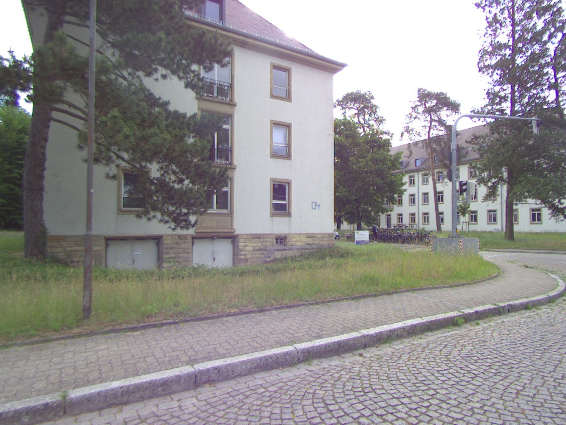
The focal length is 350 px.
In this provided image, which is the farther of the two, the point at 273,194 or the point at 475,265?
the point at 273,194

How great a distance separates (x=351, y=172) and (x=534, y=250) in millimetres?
19476

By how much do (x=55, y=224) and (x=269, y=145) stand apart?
11.8m

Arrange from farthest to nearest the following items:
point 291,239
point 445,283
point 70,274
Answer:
point 291,239, point 445,283, point 70,274

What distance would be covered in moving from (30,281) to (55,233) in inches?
409

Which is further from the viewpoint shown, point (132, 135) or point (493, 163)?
point (493, 163)

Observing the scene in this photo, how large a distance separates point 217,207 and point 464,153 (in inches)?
1624

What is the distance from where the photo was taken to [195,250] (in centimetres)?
1912

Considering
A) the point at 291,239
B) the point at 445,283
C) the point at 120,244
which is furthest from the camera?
the point at 291,239

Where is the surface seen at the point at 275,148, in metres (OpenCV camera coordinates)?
(-0.57, -4.39, 24.99)

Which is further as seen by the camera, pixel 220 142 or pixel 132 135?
pixel 220 142

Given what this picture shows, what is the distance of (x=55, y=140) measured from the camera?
1561 centimetres

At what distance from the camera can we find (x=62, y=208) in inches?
618

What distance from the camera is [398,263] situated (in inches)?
367

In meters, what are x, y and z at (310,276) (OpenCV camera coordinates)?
(0.65, 1.45, 8.28)

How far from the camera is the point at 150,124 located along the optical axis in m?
8.92

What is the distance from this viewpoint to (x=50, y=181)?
1549 centimetres

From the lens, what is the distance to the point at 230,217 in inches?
778

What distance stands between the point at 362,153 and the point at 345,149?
184cm

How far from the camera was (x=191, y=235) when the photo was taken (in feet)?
62.6

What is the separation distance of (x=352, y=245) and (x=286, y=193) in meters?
5.27

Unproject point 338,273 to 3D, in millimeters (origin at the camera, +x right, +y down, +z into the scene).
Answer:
(1319, 1377, 8234)

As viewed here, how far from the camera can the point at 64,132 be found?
51.9 feet
